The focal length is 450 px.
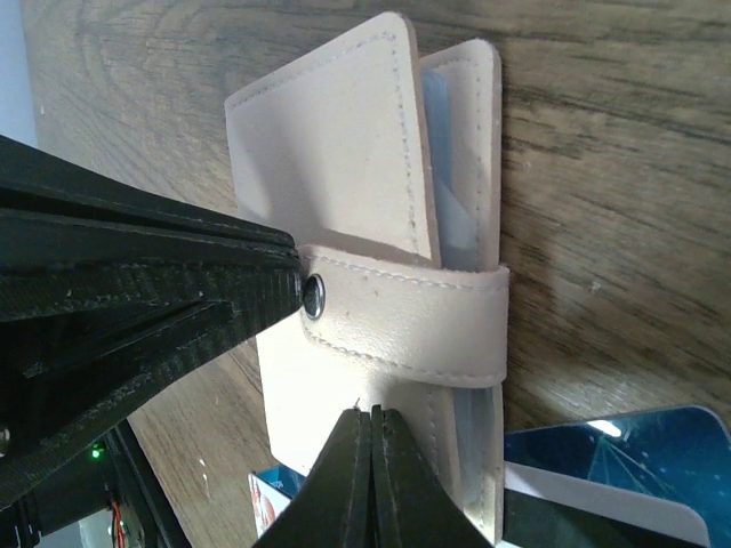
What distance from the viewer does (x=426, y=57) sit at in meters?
0.09

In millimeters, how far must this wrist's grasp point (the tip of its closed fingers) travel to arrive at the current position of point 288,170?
61

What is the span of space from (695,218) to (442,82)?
0.156ft

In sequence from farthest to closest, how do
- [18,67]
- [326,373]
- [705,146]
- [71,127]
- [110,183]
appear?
[18,67] > [71,127] > [326,373] > [110,183] > [705,146]

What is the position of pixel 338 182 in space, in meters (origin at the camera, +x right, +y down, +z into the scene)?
(-0.005, -0.019, 0.090)

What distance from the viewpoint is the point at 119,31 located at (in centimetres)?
22.7

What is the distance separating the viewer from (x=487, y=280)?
76mm

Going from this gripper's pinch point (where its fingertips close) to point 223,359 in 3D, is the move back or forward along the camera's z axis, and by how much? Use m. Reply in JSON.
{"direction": "forward", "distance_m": 0.101}

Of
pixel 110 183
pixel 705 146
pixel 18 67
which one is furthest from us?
pixel 18 67

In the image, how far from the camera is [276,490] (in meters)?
0.18

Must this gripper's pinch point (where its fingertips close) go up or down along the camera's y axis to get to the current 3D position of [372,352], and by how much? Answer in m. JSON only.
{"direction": "up", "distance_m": 0.019}

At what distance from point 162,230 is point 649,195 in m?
0.08

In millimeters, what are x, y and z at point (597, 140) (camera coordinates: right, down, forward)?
(37, -21, 70)

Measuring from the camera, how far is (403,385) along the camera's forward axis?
0.290ft

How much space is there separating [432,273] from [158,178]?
0.615 ft

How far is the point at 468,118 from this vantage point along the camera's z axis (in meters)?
0.08

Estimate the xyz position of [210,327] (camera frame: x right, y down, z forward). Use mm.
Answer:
(-32, 11, 94)

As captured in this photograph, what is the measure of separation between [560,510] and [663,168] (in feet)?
0.21

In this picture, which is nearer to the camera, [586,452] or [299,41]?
[586,452]

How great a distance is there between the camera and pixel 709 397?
6.5cm

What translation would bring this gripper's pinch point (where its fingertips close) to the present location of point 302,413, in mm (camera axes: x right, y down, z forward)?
(-18, 3, 25)

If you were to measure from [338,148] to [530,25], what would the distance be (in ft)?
0.13

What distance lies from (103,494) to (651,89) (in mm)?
480

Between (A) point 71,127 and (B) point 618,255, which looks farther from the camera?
(A) point 71,127

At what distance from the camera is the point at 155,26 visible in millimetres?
192

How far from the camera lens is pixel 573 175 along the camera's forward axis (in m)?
0.07

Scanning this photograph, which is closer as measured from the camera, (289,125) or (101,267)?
(101,267)
